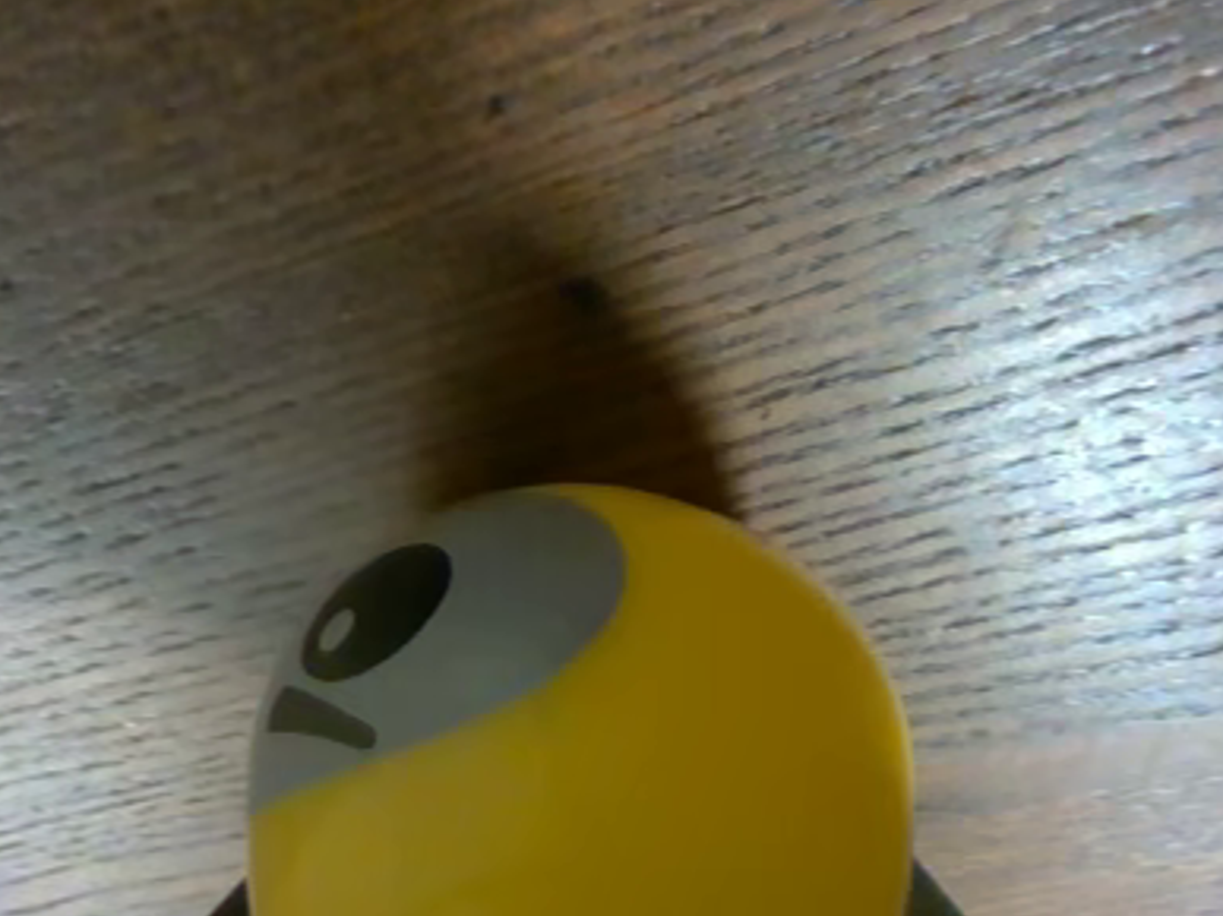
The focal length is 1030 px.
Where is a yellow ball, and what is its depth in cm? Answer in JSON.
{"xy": [583, 756], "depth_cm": 6.0}
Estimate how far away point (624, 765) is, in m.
0.060
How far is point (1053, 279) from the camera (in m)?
0.082
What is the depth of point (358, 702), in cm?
6.9
